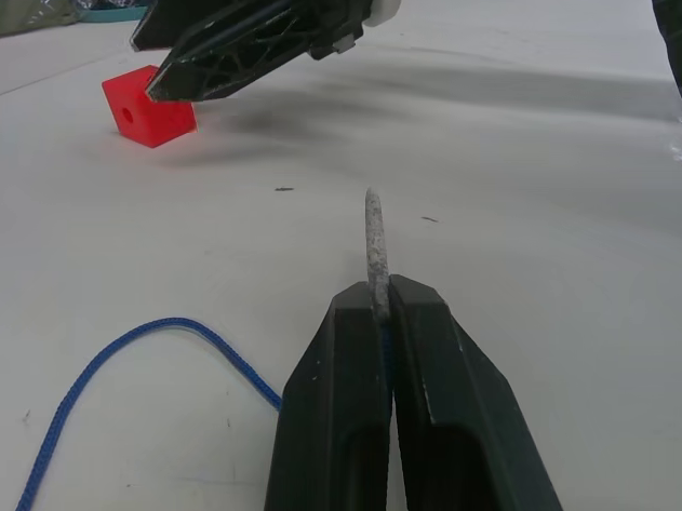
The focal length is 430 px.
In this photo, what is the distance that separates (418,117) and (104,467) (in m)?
0.211

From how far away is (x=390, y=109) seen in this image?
0.244 metres

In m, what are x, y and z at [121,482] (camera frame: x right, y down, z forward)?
(-0.049, 0.050, 0.094)

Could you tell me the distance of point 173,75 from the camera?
167 millimetres

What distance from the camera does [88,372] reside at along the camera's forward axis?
4.50 inches

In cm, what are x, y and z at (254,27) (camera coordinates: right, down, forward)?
(-3.2, -8.5, 15.8)

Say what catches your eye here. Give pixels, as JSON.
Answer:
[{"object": "dark-blue lace", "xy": [158, 325]}, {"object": "red block", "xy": [148, 106]}]

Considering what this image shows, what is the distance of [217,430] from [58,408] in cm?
4.2

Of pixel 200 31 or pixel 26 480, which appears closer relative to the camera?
pixel 26 480

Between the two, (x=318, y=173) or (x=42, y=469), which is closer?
(x=42, y=469)

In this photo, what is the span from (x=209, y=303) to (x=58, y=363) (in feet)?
0.141

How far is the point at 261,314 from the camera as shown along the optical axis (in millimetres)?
128

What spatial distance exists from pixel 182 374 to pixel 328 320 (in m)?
0.059

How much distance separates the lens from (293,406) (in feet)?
0.212

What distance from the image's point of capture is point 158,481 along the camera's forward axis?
9.4cm

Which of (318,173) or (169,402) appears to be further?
(318,173)

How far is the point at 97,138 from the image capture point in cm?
23.5

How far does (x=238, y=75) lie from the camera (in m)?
0.174
